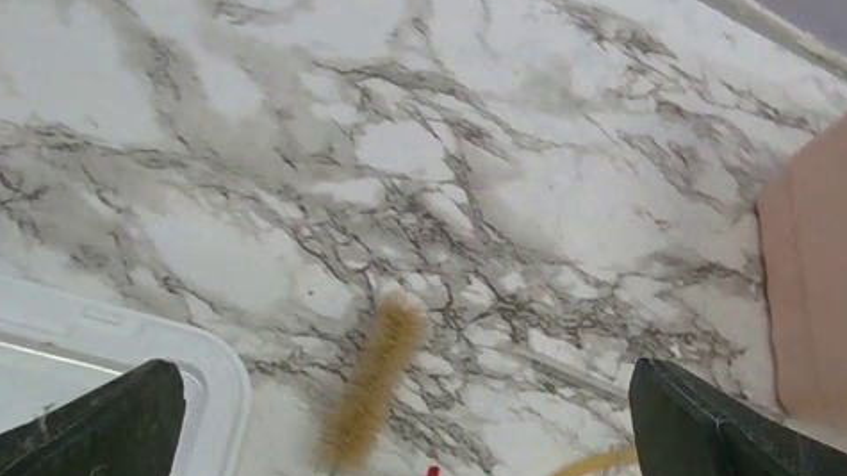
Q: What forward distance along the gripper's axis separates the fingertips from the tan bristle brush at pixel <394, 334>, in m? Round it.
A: 0.14
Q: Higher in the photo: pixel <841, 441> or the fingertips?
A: The fingertips.
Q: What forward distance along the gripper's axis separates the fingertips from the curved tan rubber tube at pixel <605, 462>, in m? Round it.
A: 0.11
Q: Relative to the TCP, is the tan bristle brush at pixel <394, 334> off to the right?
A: No.
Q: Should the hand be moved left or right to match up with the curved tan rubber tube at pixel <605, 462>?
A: right
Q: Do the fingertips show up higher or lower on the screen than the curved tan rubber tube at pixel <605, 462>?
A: Higher.
